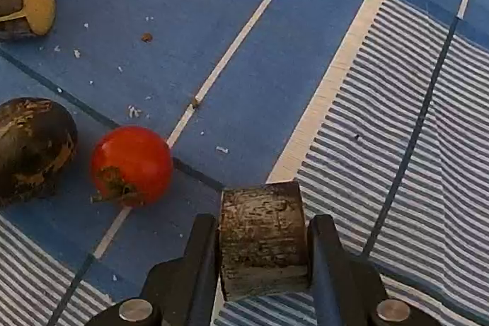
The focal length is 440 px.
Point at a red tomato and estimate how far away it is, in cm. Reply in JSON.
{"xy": [131, 166], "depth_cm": 12.3}
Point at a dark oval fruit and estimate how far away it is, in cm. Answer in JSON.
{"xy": [13, 153], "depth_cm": 10.8}
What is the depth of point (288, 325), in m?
0.125
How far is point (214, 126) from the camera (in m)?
0.153
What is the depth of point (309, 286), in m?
0.115
